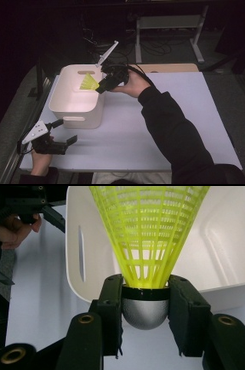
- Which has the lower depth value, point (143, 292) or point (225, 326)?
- Point (225, 326).
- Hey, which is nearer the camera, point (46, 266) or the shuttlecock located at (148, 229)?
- The shuttlecock located at (148, 229) is the nearer one.
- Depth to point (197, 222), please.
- It's roughly 13.7 in from the lens.
